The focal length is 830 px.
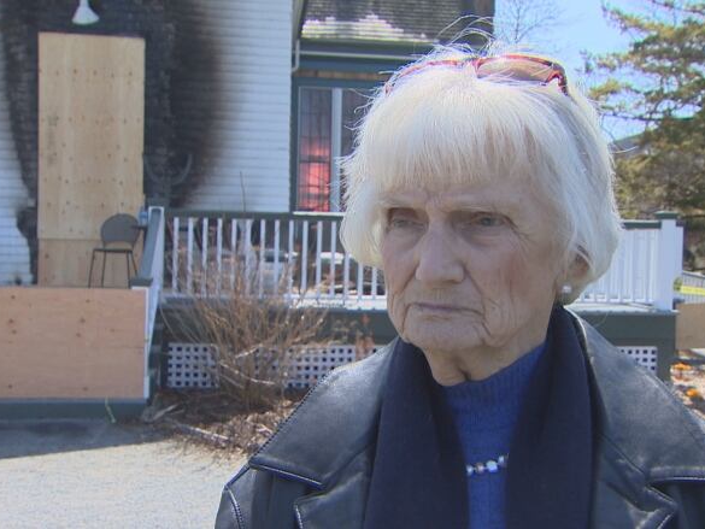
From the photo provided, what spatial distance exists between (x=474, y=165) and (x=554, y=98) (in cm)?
20

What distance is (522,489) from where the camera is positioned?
4.75 feet

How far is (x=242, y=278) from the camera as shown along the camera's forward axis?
7133mm

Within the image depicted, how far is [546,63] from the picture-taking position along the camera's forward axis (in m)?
1.55

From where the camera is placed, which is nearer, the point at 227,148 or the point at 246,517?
the point at 246,517

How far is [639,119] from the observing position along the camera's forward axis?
20.6m

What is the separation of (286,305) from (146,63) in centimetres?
464

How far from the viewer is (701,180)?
778 inches

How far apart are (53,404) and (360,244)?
5.82m

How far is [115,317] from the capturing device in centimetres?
699

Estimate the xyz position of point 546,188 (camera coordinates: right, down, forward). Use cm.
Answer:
(35, -14, 147)

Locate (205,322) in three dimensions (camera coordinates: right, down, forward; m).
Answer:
(-1.30, 0.51, 7.31)

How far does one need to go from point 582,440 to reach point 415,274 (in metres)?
0.42

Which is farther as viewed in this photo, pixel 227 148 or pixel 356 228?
pixel 227 148

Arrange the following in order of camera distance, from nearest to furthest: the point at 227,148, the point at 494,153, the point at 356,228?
the point at 494,153, the point at 356,228, the point at 227,148

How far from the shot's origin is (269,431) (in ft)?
21.3

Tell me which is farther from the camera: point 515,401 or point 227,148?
point 227,148

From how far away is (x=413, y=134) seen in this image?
1.48 m

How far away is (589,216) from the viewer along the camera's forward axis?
154cm

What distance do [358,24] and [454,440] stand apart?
11967 mm

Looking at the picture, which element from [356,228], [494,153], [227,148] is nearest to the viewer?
[494,153]

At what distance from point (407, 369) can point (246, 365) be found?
5.49 meters

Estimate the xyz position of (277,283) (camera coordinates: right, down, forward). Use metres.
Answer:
(-0.66, 0.17, 7.32)
